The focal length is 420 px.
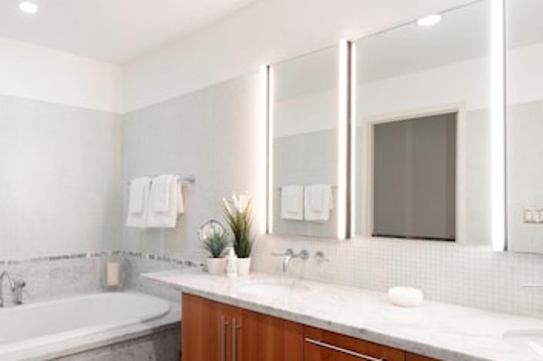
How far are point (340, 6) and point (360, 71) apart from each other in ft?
1.18

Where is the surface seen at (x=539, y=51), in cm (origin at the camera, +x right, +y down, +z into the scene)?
(97, -46, 170)

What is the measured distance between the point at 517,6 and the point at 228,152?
1.67 meters

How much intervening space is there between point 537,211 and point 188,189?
2142mm

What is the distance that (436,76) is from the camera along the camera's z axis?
6.44 ft

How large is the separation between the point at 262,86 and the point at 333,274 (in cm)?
122

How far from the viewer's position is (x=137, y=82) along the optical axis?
3570 mm

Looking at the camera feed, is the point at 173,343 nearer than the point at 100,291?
Yes

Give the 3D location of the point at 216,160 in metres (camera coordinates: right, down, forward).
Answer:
(-0.39, -0.13, 2.87)

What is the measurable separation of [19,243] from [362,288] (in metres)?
2.53

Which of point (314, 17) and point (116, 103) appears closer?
point (314, 17)

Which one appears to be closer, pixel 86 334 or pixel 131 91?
pixel 86 334

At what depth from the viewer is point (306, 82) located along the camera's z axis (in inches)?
95.3

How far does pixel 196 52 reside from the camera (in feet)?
10.1

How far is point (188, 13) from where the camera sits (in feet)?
9.15

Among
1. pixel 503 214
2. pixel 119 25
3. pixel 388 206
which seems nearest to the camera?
pixel 503 214

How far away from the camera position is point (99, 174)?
349cm

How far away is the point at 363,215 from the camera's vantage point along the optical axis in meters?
2.13

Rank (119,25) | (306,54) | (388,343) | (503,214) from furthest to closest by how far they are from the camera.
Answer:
1. (119,25)
2. (306,54)
3. (503,214)
4. (388,343)

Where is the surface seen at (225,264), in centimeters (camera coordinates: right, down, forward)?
(-29, 53, 250)

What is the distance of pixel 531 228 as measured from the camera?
1642 mm

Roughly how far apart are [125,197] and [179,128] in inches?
37.3

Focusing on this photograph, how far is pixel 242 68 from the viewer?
276 centimetres
